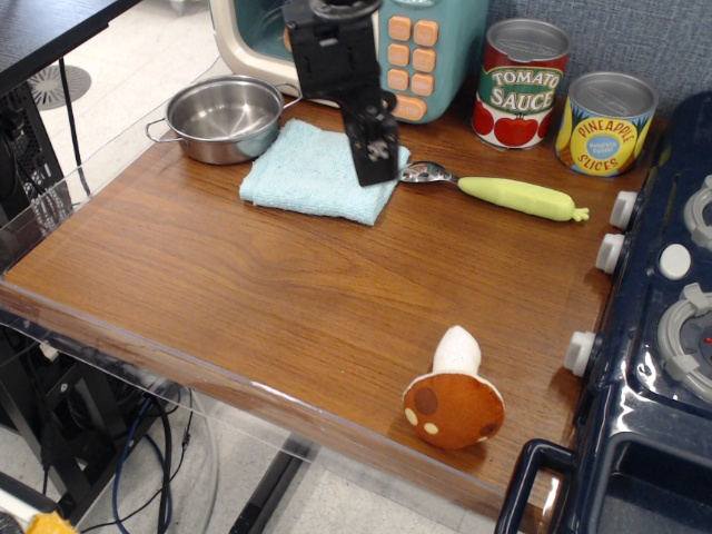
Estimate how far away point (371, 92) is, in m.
0.39
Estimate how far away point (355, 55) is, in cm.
38.1
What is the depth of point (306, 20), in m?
0.36
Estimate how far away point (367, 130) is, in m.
0.39
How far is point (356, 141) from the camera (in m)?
0.39
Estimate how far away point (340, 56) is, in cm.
38.0
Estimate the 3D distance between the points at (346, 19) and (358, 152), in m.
0.07
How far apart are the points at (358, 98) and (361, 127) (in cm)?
1.6
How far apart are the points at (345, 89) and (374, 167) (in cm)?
5.2
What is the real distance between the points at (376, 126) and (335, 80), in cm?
3.9
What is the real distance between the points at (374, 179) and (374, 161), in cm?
1.4
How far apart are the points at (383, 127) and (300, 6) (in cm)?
8.1
